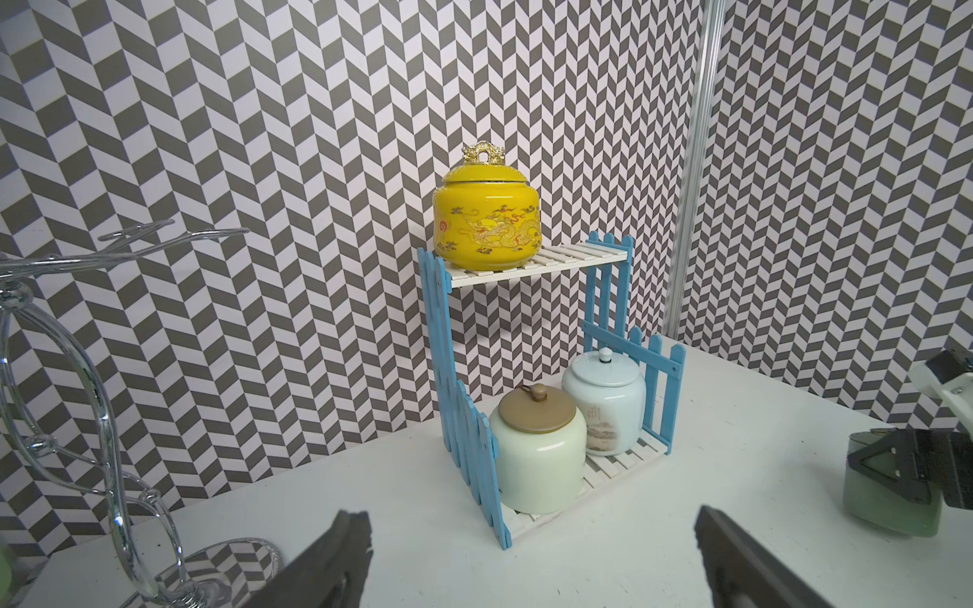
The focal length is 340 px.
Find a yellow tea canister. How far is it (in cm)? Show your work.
Position in the image: (487, 226)
Edge pixels: (432, 209), (540, 203)
Size in pixels = √((540 - 432)² + (209 - 203)²) = 108 px
Real size ≈ 12.6 cm
Distance from the camera = focal length × real size / size in pixels = 340 × 12.6 / 108 = 39.7 cm
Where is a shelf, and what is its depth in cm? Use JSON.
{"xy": [574, 254], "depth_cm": 49.5}
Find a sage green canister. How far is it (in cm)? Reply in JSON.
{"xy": [890, 499], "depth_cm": 36.4}
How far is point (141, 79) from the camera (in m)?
0.351
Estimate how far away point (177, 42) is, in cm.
35.6
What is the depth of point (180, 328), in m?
0.420
